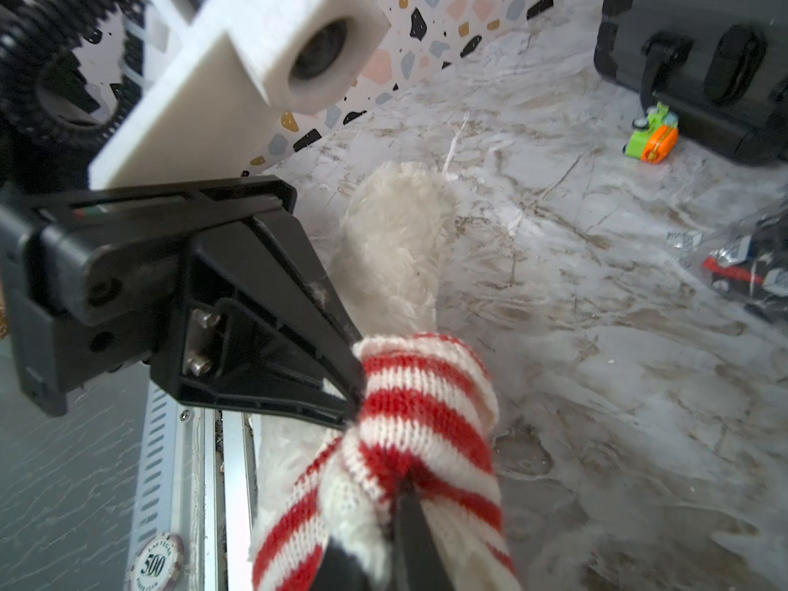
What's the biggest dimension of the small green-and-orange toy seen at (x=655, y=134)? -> About 5.5 cm
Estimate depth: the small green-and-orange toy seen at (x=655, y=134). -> About 30.6 cm
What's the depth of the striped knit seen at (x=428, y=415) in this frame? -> About 8.8 cm
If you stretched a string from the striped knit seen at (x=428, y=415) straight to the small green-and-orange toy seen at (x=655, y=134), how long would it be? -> About 36.5 cm
